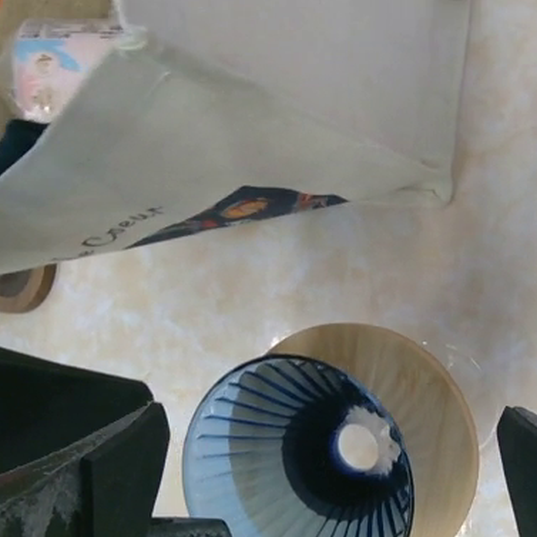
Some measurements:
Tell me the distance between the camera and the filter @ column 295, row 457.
25.7 centimeters
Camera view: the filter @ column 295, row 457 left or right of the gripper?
Left
